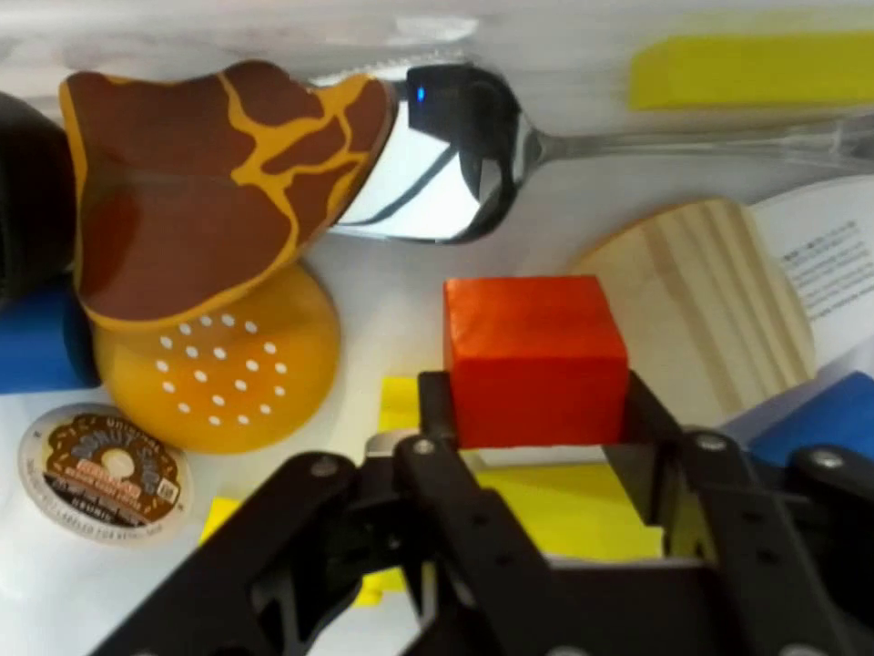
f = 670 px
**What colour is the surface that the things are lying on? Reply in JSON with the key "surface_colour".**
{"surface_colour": "white"}

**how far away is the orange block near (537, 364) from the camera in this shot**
about 15.0 centimetres

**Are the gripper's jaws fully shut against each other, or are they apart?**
Apart, around a red block

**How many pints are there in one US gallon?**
8 pints

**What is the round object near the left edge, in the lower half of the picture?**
A coffee pod

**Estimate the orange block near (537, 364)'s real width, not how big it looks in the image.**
about 4.1 centimetres

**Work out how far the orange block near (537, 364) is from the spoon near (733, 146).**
about 9.4 centimetres

